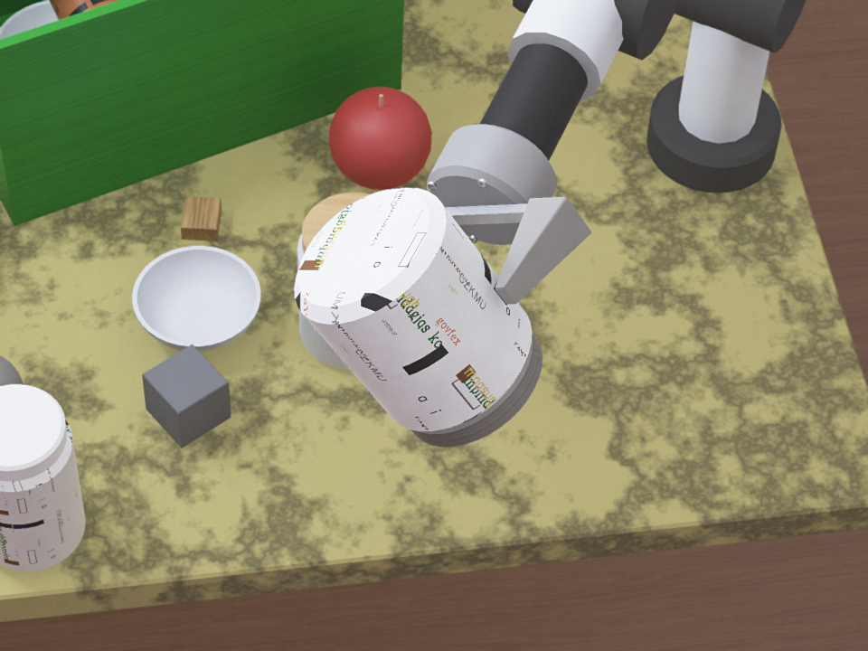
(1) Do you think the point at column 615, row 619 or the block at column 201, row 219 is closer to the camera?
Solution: The block at column 201, row 219
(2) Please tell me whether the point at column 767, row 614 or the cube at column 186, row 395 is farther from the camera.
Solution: The point at column 767, row 614
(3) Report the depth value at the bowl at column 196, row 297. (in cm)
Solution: 158 centimetres
